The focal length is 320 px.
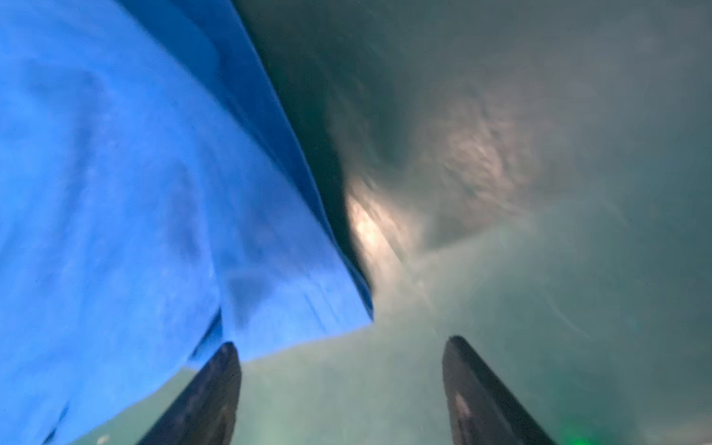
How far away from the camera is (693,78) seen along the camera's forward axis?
0.091m

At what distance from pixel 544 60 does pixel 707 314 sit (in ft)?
0.379

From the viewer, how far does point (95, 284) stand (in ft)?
0.377

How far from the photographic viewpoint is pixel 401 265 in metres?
0.122

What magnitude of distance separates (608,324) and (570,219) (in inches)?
1.99

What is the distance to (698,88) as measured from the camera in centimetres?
9.3

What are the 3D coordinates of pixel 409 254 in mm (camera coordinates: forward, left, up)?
(120, -19, -10)

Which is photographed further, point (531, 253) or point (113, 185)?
point (531, 253)

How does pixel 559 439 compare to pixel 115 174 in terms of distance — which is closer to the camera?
pixel 115 174

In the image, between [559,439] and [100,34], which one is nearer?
[100,34]

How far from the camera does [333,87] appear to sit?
91mm

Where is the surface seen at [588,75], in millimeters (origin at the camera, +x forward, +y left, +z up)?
(91, -65, 39)

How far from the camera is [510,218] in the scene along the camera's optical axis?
11.3cm

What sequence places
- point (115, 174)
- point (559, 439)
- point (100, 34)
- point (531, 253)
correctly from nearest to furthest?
1. point (100, 34)
2. point (115, 174)
3. point (531, 253)
4. point (559, 439)

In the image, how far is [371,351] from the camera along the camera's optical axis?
0.144m

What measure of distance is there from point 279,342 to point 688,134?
15.4cm

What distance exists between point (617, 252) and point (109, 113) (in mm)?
172

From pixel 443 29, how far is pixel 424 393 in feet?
0.466

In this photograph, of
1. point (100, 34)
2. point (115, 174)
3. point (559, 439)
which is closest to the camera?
point (100, 34)

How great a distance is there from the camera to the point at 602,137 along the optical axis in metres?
0.099

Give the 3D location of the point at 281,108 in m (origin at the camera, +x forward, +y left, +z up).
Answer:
(0.092, 0.023, 0.033)

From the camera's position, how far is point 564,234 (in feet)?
0.379

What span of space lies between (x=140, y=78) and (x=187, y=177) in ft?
0.101
